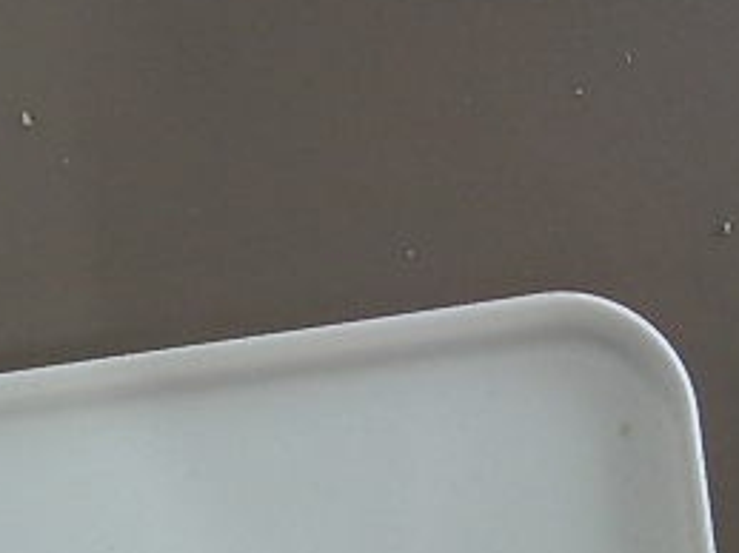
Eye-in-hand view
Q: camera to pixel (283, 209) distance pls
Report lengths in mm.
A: ~375 mm.
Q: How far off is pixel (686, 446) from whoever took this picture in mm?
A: ~329 mm.
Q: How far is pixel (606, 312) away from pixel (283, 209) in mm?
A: ~98 mm.
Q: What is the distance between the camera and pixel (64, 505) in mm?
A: ~386 mm.
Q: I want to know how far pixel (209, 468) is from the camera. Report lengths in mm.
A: ~373 mm.
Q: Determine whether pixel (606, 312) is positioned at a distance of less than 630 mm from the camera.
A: Yes.
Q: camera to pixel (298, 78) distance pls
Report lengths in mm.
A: ~377 mm.
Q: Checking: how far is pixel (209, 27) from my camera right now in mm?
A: ~388 mm.
